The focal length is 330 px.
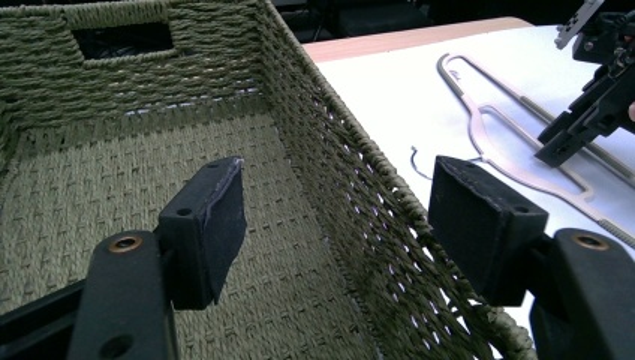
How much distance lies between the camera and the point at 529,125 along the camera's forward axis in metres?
0.39

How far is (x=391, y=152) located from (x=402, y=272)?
20.2 centimetres

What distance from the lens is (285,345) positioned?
208 millimetres

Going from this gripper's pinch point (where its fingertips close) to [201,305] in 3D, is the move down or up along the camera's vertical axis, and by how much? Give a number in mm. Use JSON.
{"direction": "down", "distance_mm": 22}

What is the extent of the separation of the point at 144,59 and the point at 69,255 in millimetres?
191

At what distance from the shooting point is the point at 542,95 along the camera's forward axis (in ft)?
1.46

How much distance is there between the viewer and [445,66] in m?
0.47

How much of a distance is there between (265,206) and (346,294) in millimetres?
101

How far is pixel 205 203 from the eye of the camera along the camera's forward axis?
7.8 centimetres

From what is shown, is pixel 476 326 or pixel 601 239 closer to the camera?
pixel 601 239

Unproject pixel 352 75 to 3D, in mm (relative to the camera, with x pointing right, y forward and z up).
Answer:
(48, 448, 144)

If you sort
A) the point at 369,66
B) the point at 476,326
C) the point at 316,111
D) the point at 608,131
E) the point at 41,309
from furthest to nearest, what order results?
the point at 369,66 > the point at 608,131 > the point at 316,111 > the point at 476,326 > the point at 41,309

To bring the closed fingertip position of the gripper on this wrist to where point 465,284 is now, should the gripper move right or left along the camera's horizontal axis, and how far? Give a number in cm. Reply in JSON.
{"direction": "right", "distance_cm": 4.5}

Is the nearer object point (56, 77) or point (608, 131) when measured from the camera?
point (608, 131)

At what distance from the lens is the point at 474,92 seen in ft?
1.43

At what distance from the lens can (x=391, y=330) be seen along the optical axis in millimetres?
188

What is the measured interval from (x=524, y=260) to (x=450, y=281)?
59 millimetres

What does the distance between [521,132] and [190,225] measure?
41.4 centimetres

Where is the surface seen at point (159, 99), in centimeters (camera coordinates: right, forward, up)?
(-17.2, 35.2, 8.7)

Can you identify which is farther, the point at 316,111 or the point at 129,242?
the point at 316,111

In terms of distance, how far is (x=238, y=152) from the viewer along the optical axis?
0.33 metres

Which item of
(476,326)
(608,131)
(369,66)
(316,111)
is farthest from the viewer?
(369,66)

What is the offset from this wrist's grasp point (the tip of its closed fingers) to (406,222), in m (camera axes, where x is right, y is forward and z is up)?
(0.032, 0.039, -0.012)

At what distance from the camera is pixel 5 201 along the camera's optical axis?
0.886 ft

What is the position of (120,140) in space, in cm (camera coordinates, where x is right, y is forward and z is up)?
(-20.0, 32.8, 4.1)

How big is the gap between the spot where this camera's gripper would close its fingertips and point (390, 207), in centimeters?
5.7

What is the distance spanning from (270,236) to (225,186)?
0.583 feet
